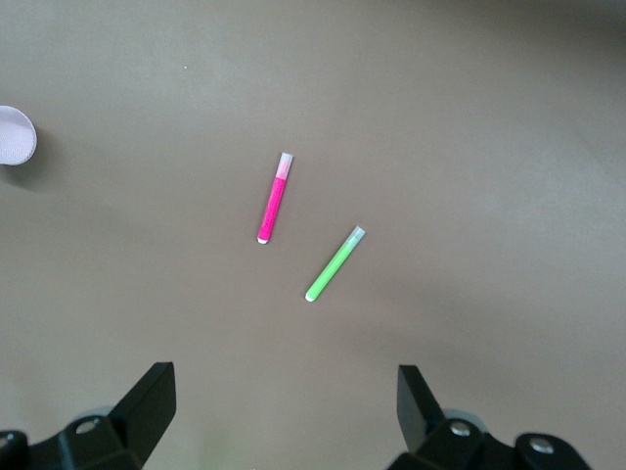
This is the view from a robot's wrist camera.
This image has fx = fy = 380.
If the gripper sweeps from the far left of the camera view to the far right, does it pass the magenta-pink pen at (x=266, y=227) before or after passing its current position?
before

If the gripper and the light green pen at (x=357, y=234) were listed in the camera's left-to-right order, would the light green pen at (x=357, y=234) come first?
no

